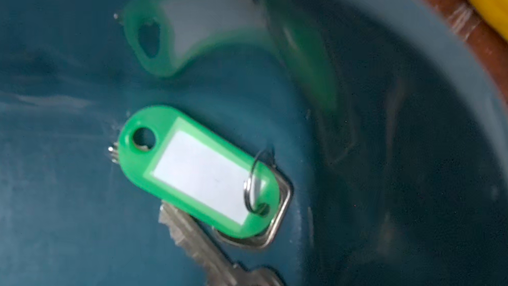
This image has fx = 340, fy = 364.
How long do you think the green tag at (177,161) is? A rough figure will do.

Approximately 2 inches.

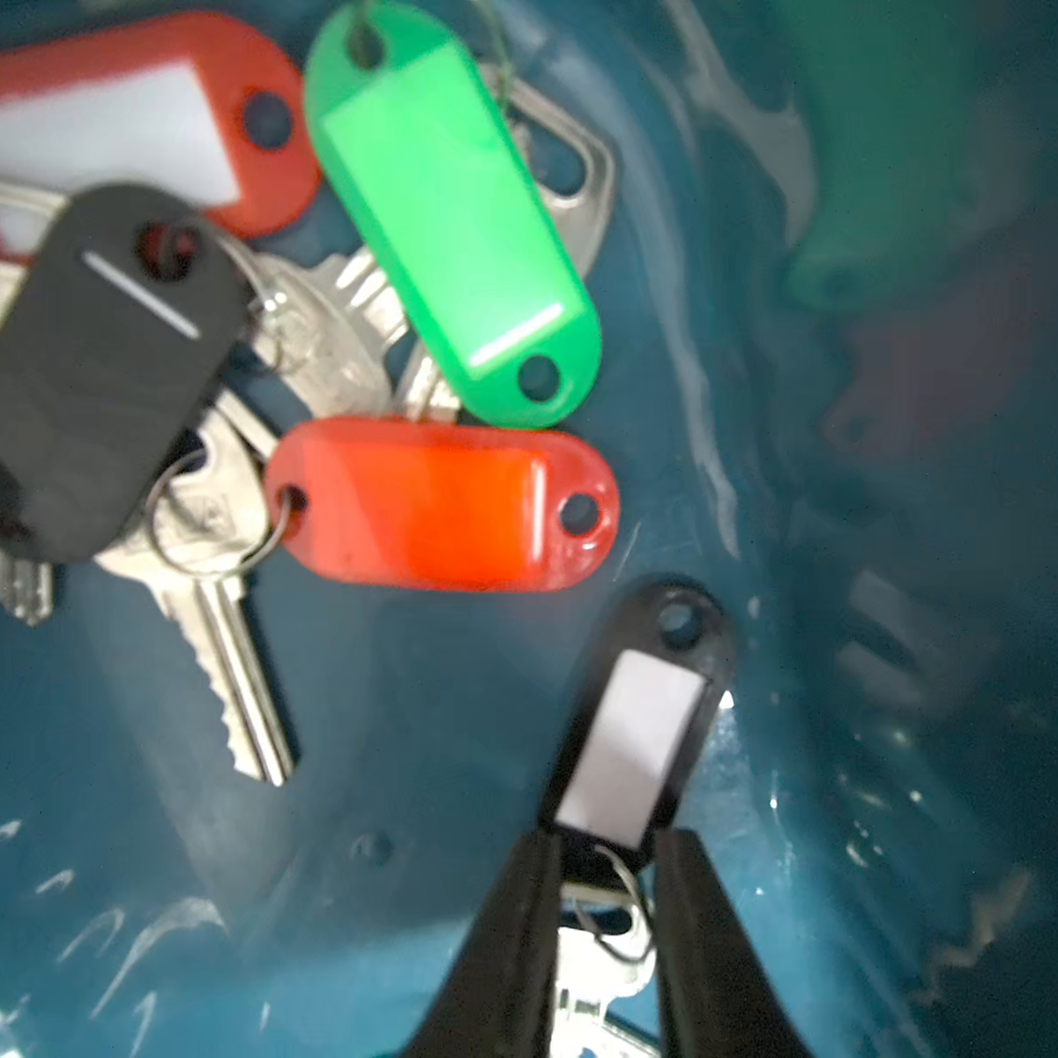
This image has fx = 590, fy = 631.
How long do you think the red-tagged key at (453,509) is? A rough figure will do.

Approximately 2 inches.

